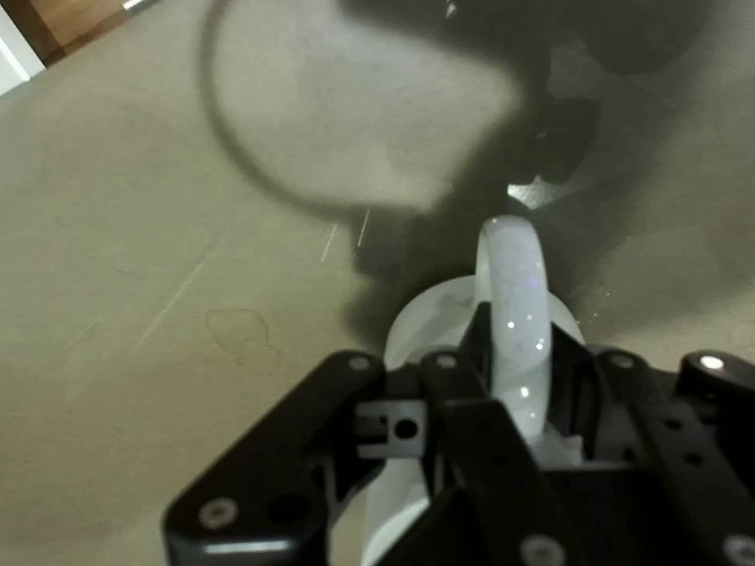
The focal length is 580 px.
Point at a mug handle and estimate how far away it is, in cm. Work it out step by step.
Location: (510, 285)
Edges: (490, 333), (550, 325)
Span in pixels = √((550 - 490)² + (333 - 325)²) = 61 px
Physical span ≈ 1.5 cm
Distance from the camera = focal length × physical span / span in pixels = 580 × 1.5 / 61 = 14.3 cm
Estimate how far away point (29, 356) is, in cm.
26.6
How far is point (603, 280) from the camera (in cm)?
22.4
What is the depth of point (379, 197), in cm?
21.5
